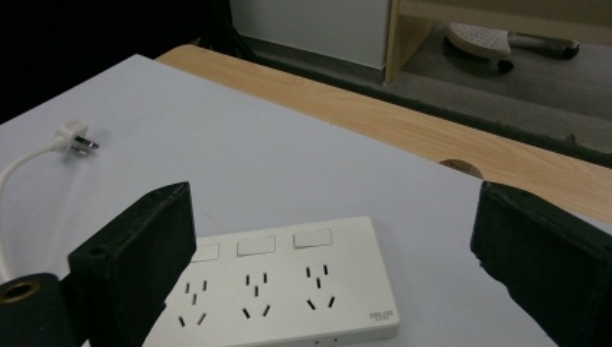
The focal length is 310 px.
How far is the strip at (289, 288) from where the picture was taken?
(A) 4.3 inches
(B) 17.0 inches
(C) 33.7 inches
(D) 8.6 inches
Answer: D
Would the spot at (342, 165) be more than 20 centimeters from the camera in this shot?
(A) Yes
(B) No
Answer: A
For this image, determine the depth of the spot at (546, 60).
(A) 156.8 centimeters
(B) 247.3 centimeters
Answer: A
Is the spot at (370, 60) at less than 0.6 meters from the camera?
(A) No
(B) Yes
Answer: A
